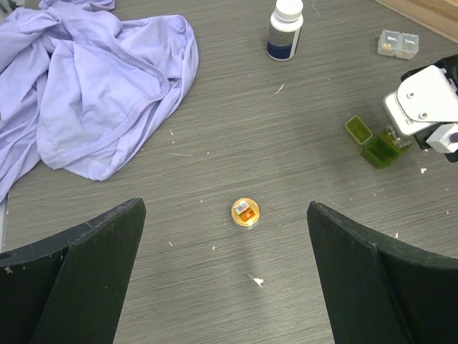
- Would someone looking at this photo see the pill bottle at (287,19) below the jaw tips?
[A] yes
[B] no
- B
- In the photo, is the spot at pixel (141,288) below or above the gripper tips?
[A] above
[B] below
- B
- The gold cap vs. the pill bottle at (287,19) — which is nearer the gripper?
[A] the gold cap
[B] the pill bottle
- A
